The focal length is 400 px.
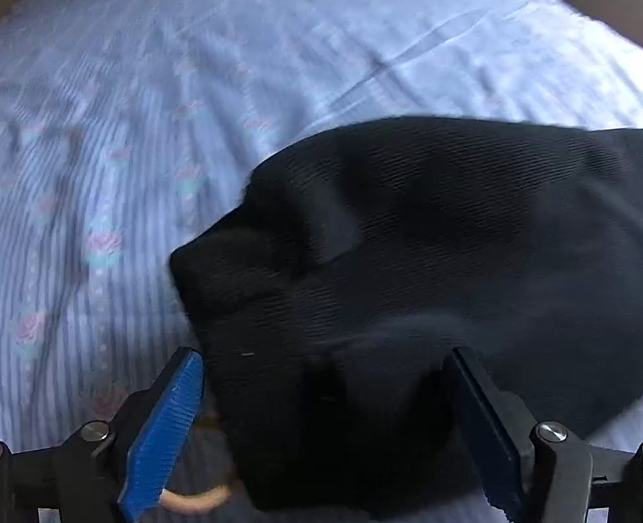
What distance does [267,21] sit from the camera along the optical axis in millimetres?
407

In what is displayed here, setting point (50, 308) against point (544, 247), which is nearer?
point (544, 247)

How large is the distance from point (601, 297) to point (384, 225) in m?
0.104

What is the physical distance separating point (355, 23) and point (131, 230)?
367 millimetres

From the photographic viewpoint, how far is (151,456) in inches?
2.72

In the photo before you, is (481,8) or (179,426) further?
(481,8)

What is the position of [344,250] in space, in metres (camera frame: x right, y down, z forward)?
(0.008, -0.004, 0.135)

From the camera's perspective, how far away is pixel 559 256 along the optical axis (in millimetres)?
151

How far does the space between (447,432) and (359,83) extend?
0.950ft

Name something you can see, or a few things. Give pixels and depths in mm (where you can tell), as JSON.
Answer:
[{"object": "beige ring", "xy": [197, 500]}, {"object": "pants", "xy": [456, 277], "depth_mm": 142}]

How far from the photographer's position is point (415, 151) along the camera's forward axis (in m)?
0.142

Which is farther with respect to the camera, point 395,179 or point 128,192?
point 128,192

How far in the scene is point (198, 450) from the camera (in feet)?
0.480

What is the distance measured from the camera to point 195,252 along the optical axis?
0.403ft

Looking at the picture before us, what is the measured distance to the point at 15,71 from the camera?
0.374 m

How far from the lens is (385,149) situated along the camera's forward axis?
0.141 meters

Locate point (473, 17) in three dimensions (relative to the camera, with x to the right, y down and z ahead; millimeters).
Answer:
(229, -362, 483)

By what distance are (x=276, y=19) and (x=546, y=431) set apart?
0.483 meters
